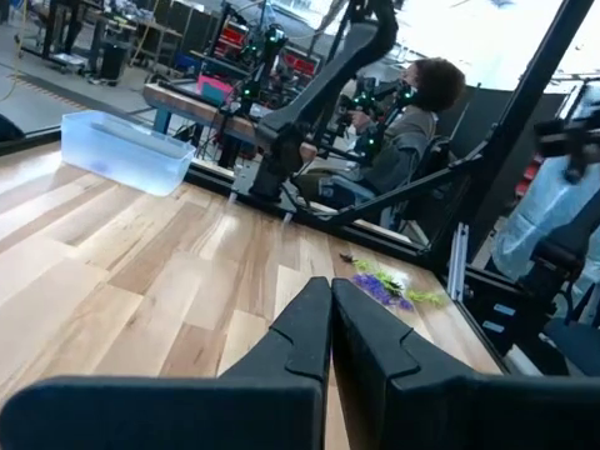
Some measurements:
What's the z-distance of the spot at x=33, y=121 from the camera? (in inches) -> 126.3 inches, roughly.
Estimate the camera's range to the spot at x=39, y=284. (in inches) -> The depth is 13.8 inches.
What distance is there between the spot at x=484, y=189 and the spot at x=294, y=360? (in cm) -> About 77.0 centimetres, straight-line.
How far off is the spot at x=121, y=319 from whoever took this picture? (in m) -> Its depth is about 0.352 metres.
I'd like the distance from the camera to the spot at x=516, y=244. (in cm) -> That's 274.5 centimetres.
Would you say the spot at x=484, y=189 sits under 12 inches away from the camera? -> No.
